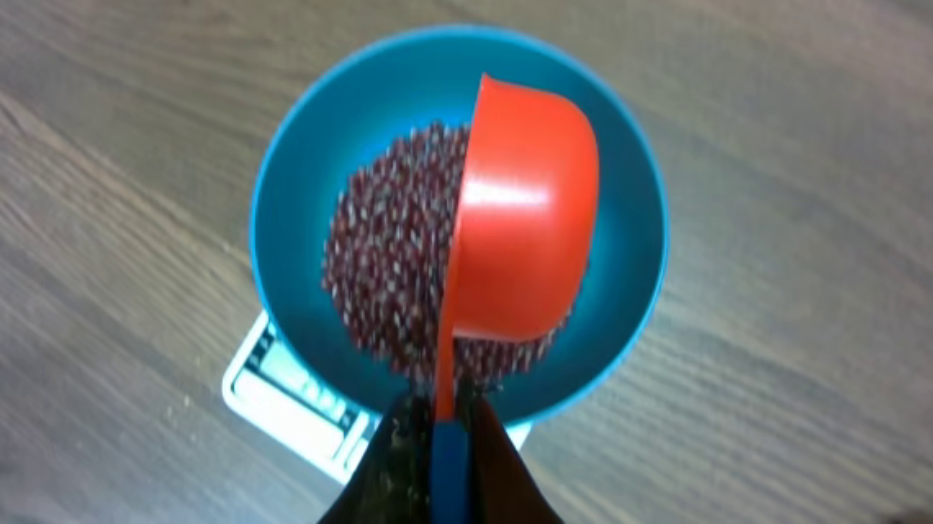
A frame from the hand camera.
In the gripper's camera frame, the direction toward the scoop is up.
In the gripper's camera frame, the direction toward the blue bowl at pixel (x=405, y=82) is up.
The approach-axis offset between the TCP and the blue bowl is 18 centimeters.
Relative to the gripper, the scoop is on the right.
Measured against the claw, the blue bowl lies left.
